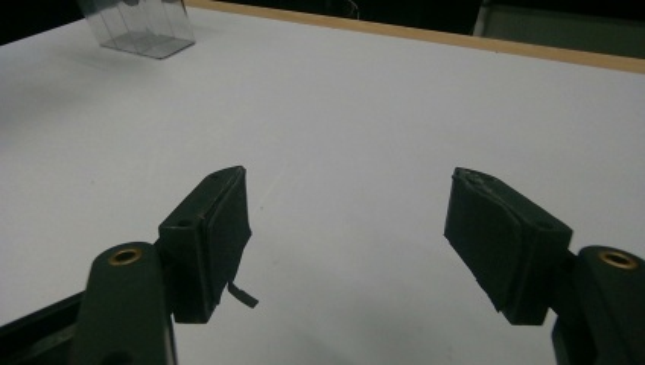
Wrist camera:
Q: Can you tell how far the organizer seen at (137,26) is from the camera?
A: About 37 cm.
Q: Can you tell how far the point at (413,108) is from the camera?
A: About 28 cm.
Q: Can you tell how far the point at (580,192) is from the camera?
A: About 20 cm.
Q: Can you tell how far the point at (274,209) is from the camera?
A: About 21 cm.
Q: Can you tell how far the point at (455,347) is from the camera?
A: About 14 cm.
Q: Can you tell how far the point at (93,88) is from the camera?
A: About 34 cm.
